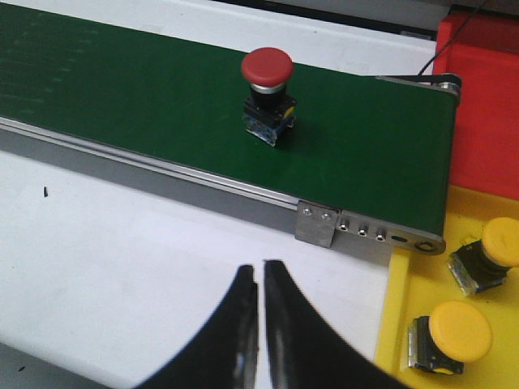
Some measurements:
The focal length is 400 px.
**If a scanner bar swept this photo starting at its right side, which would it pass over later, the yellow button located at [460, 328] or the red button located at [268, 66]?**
The red button

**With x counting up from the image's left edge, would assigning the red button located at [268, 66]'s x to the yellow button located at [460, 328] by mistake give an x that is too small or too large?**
Too small

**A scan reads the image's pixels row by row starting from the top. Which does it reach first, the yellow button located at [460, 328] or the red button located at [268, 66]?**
The red button

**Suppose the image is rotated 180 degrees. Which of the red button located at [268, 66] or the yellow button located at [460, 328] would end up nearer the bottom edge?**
The red button

